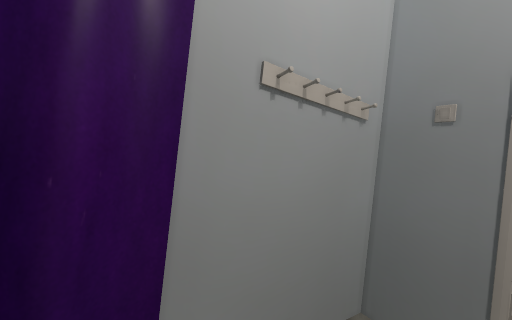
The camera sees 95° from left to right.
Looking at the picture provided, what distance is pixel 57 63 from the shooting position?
0.52 metres

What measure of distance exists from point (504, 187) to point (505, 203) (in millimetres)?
66

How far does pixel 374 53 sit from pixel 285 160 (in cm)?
89.8

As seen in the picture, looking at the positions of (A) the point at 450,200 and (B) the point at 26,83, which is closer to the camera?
(B) the point at 26,83

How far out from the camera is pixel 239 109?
2.875 feet

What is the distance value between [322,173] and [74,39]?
1.03 m

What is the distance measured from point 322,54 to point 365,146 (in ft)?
1.92

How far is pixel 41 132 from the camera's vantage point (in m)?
0.51

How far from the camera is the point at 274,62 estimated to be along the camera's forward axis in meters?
0.95

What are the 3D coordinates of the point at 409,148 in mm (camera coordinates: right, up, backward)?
(851, 64, -1298)

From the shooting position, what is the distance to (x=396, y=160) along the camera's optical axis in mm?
1348

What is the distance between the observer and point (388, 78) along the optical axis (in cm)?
143.2

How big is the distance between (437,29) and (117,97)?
61.41 inches

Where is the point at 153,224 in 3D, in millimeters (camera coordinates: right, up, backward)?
(-302, -190, -691)

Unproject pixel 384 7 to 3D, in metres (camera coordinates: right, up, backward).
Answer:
(0.761, 0.903, -1.386)

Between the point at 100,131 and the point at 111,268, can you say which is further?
the point at 111,268

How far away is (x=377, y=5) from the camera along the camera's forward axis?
1.34 meters

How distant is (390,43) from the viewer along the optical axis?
1442 millimetres

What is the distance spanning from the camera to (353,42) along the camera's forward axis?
48.80 inches

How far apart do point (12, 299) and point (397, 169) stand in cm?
159.1

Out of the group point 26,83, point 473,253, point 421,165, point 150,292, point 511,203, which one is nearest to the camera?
point 26,83

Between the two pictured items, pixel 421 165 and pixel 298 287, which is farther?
pixel 421 165

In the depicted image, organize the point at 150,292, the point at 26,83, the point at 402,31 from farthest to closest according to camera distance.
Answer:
the point at 402,31, the point at 150,292, the point at 26,83
